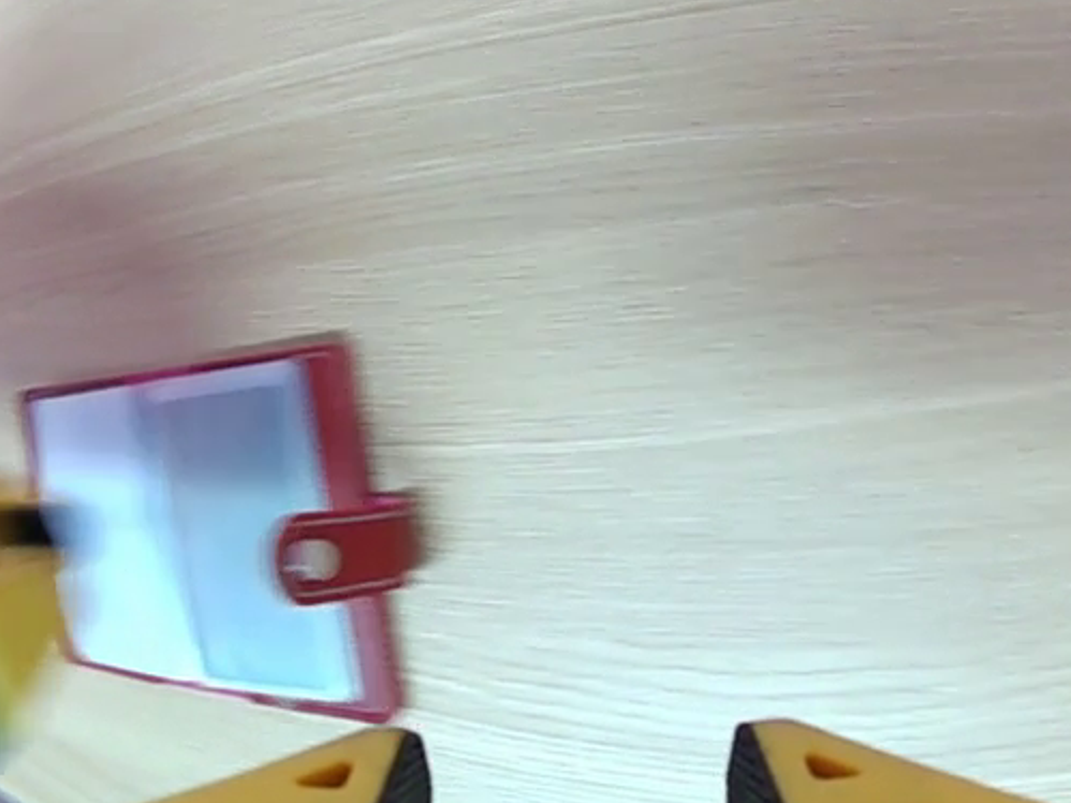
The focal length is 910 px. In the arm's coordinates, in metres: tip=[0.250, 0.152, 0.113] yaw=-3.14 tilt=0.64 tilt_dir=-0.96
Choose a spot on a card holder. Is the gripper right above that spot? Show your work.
Card holder: at (215, 524)
Going straight down, the gripper lands at: (775, 555)
Offset right in the image ≈ -0.156 m
Offset up in the image ≈ -0.006 m (measured in the arm's xy plane; from this camera angle, the point appears above the landing spot)
Image right, in the arm's axes = (cos(yaw), sin(yaw)) = (cos(-3.14), sin(-3.14)) = (-1.000, -0.002)
Image up, in the arm's axes = (-sin(yaw), cos(yaw)) = (0.002, -1.000)
Move = offset right · image right + offset up · image up = -0.156 · (-1.000, -0.002) + (-0.006) · (0.002, -1.000) = (0.156, 0.006) m
Target = tip + move = (0.250, 0.152) + (0.156, 0.006) = (0.406, 0.158) m
Length of the move = √(0.156² + 0.006²) = 0.156 m
Lined up (within 0.02 m)? 0.156 ≥ 0.02, so no
